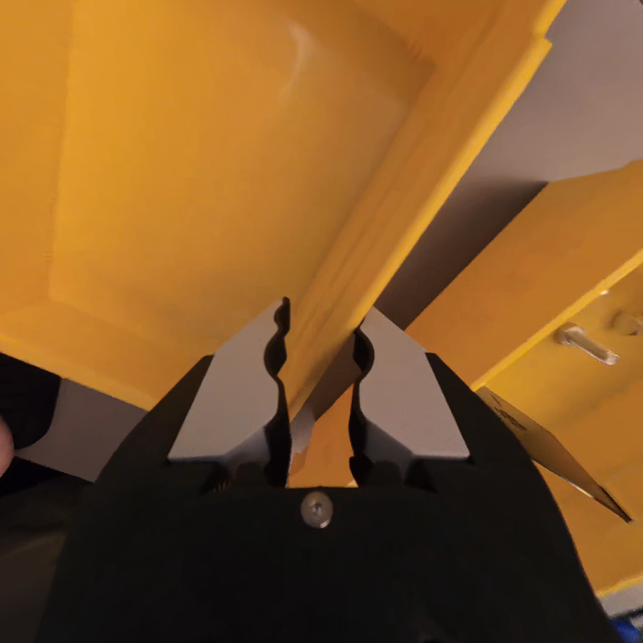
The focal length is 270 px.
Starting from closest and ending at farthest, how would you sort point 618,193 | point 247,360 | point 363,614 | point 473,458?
point 363,614
point 473,458
point 247,360
point 618,193

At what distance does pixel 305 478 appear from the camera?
8.17 inches

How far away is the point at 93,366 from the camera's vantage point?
0.197 m

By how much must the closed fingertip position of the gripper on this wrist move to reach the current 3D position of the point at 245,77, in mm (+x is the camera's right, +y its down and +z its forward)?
(-42, -127, 2)

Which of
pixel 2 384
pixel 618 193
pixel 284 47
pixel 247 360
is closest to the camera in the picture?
pixel 247 360

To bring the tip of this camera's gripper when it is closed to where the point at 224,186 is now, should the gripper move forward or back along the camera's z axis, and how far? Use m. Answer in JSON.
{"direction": "forward", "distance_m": 0.027}

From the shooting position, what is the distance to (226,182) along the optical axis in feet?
0.588

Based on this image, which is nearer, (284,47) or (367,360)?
(367,360)

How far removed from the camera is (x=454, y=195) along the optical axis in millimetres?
177

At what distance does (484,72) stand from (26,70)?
21.8 cm

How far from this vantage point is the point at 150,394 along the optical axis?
202 mm

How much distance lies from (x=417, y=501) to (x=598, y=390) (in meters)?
0.288

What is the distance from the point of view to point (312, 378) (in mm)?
123

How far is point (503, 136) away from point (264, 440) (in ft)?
0.684

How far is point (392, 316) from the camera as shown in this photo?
0.713 ft

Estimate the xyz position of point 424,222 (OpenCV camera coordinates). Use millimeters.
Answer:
(34, -33, 89)

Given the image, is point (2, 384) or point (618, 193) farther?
point (2, 384)

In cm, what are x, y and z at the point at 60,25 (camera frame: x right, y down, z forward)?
(-13.9, -15.7, 14.4)

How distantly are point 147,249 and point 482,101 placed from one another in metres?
0.215

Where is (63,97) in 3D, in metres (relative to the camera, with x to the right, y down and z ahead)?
(-0.154, -0.134, 0.161)

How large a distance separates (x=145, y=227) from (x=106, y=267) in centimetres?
5.0

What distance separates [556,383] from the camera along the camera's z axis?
0.234 meters

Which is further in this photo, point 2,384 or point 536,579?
point 2,384

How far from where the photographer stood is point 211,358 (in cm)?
9.2

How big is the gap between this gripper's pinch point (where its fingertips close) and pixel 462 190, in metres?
0.119

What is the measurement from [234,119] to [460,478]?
0.207 metres

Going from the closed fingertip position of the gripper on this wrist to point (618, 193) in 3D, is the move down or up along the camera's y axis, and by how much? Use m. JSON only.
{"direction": "up", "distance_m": 0.041}
